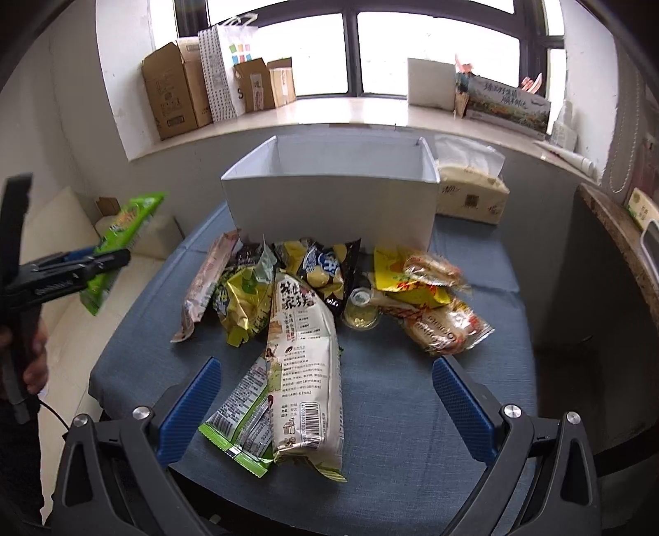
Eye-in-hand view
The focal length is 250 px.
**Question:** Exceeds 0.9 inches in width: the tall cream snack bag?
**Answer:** yes

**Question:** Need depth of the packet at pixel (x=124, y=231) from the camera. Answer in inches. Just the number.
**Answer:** 7.7

